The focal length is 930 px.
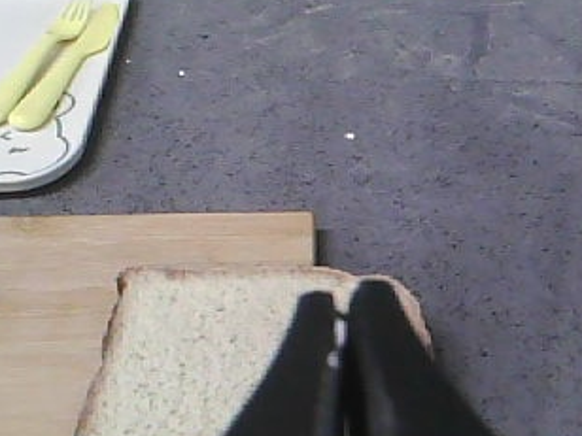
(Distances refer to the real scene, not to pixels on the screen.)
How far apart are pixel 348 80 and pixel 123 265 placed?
0.744 feet

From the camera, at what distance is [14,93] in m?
0.59

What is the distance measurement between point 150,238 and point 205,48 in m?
0.22

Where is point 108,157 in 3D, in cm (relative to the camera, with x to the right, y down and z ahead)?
(-10.8, -3.6, 55.7)

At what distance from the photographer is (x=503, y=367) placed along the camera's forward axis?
0.42 metres

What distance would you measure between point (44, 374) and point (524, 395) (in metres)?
0.21

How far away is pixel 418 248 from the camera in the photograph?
1.599 ft

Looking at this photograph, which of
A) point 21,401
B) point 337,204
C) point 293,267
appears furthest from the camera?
point 337,204

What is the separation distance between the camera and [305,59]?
641 mm

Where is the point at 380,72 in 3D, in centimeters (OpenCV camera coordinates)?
(6.1, -9.9, 62.5)

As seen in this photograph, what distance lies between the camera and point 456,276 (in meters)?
0.47

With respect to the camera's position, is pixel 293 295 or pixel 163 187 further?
pixel 163 187

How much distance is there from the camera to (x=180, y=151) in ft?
1.84

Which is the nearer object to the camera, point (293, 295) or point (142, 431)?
point (142, 431)

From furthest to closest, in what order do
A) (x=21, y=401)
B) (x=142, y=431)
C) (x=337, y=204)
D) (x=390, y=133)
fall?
1. (x=390, y=133)
2. (x=337, y=204)
3. (x=21, y=401)
4. (x=142, y=431)

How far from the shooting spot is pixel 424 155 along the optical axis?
54.9 centimetres

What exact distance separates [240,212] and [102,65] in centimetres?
17.4

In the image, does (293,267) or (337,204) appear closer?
(293,267)

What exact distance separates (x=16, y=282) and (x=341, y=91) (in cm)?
24.9

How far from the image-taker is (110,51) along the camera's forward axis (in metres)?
0.63

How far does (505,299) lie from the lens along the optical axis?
45.8 centimetres

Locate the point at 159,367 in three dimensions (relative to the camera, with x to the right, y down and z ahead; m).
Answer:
(-0.053, 0.060, 0.393)

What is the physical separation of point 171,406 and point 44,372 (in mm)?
70
